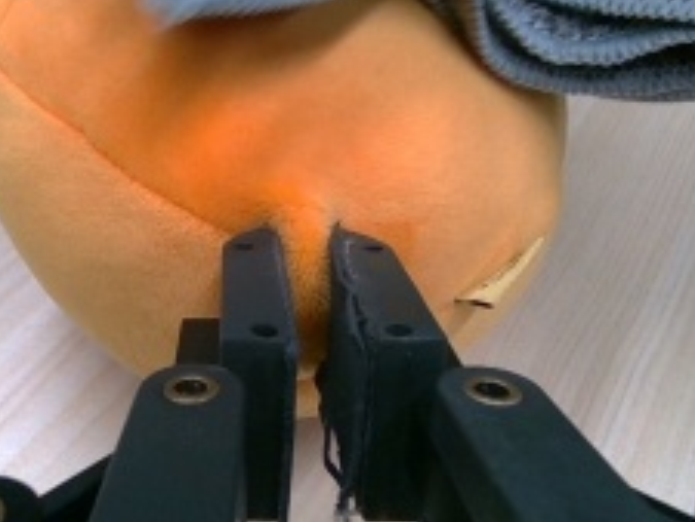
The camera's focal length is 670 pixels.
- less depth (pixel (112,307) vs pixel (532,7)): Pixel (112,307).
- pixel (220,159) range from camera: 0.12 metres.
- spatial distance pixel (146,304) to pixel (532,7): 0.10 metres.
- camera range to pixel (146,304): 0.11 metres.
